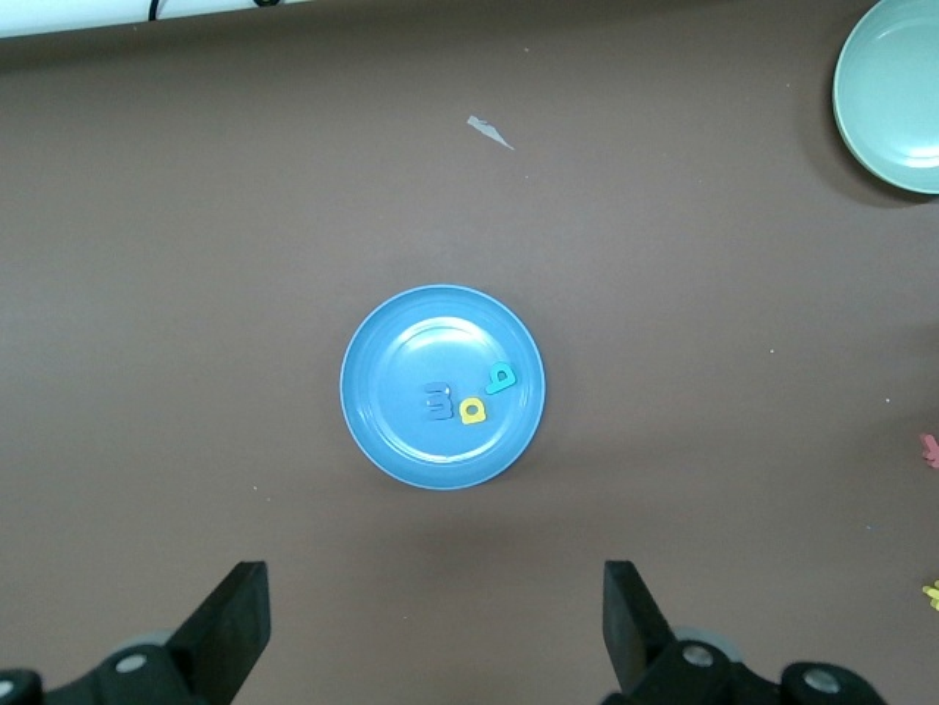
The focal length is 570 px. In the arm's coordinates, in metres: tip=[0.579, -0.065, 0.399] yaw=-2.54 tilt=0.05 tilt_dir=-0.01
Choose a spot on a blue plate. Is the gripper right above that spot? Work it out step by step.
Blue plate: at (385, 441)
Where the gripper would land: (482, 399)
Gap right in the image ~ -0.096 m
Gap up in the image ~ -0.039 m
Image right, in the arm's axes = (cos(yaw), sin(yaw)) = (cos(-2.54), sin(-2.54)) = (-0.824, -0.566)
Image up, in the arm's axes = (-sin(yaw), cos(yaw)) = (0.566, -0.824)
Move = gap right * image right + gap up * image up = -0.096 * (-0.824, -0.566) + (-0.039) * (0.566, -0.824) = (0.057, 0.086) m
New position = tip + move = (0.579, -0.065) + (0.057, 0.086) = (0.636, 0.021) m
Distance to move = sqrt(0.057**2 + 0.086**2) = 0.103 m
Lined up (within 0.02 m)? 0.103 >= 0.02, so no
